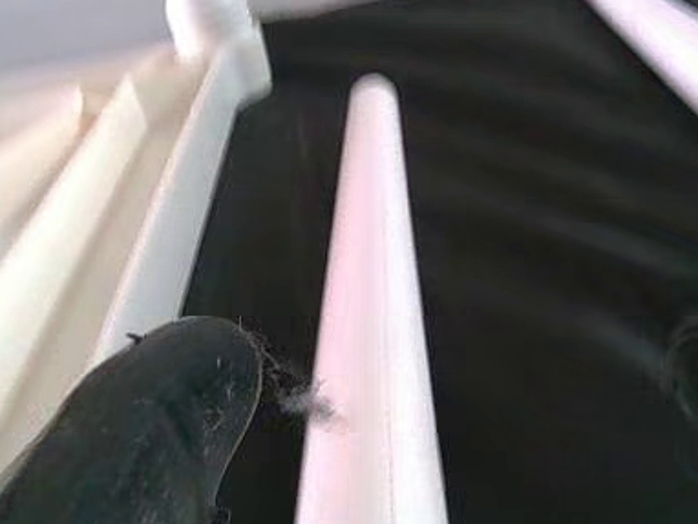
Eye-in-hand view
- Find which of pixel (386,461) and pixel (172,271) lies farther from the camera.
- Pixel (172,271).
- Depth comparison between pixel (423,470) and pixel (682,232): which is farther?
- Pixel (682,232).
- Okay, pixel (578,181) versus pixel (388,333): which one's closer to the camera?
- Pixel (388,333).
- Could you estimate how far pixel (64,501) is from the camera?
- ~61 mm.
